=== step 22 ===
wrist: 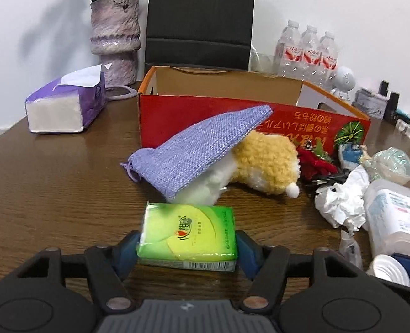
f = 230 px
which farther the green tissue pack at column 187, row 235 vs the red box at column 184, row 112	The red box.
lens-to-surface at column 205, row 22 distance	49 centimetres.
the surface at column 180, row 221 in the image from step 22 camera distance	15 centimetres.
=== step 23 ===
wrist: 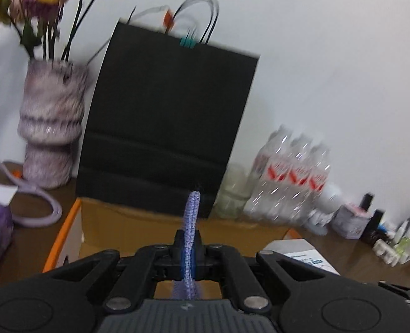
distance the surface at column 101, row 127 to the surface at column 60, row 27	27 centimetres.
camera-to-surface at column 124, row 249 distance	30 centimetres.
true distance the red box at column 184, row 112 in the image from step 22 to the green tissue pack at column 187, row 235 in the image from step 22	15 centimetres.
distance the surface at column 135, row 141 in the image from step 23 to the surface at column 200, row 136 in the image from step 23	11 centimetres.
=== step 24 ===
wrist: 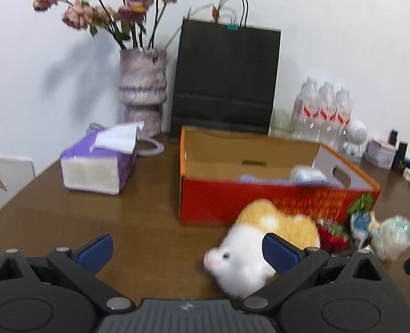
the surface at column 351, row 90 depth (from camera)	65 centimetres.
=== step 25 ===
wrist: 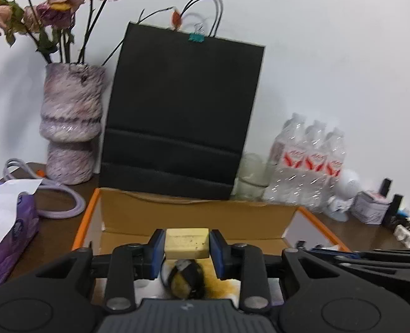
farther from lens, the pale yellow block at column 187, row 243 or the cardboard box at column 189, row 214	The cardboard box.
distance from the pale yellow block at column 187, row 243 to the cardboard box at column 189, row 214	20 centimetres.
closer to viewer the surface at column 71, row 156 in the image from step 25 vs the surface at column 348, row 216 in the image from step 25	The surface at column 71, row 156 in the image from step 25.
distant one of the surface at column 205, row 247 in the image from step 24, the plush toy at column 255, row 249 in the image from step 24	The surface at column 205, row 247 in the image from step 24.
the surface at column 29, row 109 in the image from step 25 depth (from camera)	46 centimetres.
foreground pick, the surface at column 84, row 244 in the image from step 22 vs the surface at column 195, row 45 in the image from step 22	The surface at column 84, row 244 in the image from step 22.
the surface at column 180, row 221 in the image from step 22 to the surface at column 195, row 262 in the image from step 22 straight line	3 centimetres.
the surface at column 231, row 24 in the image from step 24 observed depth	51 centimetres.
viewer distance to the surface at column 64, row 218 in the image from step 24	28 centimetres.
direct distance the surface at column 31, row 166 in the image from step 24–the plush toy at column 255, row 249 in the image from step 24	94 centimetres.
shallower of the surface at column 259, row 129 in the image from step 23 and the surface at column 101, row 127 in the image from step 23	The surface at column 101, row 127 in the image from step 23.
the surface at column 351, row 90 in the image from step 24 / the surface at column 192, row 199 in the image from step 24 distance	70 centimetres.
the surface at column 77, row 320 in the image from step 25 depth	4 centimetres.
